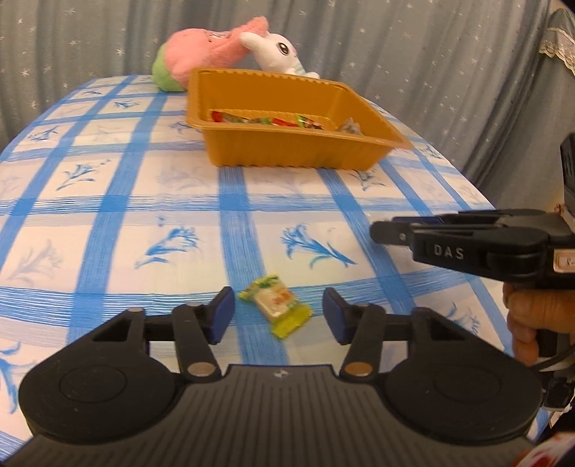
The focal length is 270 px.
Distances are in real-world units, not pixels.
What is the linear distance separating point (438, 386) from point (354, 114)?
0.414 metres

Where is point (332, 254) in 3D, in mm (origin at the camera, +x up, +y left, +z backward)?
(-23, -44, -222)

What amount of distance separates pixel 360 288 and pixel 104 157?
30.3 cm

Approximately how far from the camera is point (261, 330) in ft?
0.524

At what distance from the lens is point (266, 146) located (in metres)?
0.267

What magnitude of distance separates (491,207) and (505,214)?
29.7cm

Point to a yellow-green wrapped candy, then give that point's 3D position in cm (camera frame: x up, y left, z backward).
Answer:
(277, 303), at (-4.8, 0.2, -16.4)

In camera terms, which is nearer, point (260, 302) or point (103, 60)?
point (260, 302)

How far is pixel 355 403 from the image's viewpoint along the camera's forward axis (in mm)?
47

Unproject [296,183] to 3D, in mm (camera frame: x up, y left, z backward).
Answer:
(47, -18, -288)

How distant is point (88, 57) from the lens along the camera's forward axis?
0.482m

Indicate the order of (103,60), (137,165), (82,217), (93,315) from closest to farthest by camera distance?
(93,315) < (82,217) < (137,165) < (103,60)

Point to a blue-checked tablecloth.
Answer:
(119, 201)

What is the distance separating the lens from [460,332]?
6.7 centimetres

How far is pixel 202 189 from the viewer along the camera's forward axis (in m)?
0.248

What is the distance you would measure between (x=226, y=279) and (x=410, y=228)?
13.7 cm

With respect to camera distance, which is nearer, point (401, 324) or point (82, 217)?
point (401, 324)

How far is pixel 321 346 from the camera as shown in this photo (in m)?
0.158

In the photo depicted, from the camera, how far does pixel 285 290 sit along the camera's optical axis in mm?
172
